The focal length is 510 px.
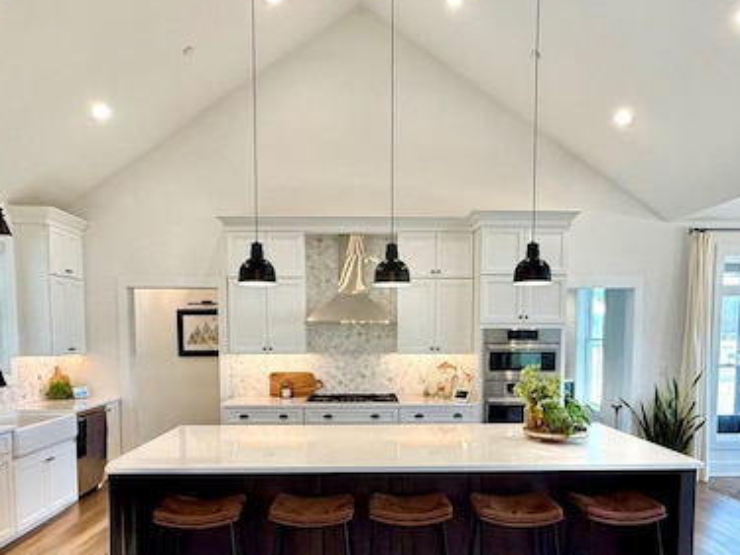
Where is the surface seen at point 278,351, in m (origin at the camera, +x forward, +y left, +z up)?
(5.13, 0.91, -0.76)

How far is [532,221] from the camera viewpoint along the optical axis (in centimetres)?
489

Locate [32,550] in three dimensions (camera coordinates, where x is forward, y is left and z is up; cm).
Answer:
(360, 240, -195)

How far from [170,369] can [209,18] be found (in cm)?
373

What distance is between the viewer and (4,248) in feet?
15.7

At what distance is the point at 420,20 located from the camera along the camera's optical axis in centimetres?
503

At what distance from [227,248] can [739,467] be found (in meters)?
5.93

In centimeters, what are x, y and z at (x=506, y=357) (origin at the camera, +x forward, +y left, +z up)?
(489, -134, -79)

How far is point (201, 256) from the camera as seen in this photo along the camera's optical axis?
18.1 ft

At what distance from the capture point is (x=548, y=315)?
193 inches

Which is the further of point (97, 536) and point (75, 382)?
point (75, 382)

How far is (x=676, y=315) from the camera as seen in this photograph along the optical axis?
5.44 m

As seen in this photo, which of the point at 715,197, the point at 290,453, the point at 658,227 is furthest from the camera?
the point at 658,227

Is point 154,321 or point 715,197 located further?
point 154,321

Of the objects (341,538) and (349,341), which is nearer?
(341,538)

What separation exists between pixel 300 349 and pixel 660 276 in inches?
155

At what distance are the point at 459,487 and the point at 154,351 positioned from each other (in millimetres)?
4344

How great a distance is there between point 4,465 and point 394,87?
4768 millimetres

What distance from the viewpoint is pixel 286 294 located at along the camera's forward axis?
5.13m

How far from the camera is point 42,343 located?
482 cm

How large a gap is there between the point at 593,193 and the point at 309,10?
343 cm

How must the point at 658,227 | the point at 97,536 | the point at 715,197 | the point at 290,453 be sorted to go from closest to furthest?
the point at 290,453, the point at 97,536, the point at 715,197, the point at 658,227

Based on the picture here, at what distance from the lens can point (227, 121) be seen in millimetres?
5568
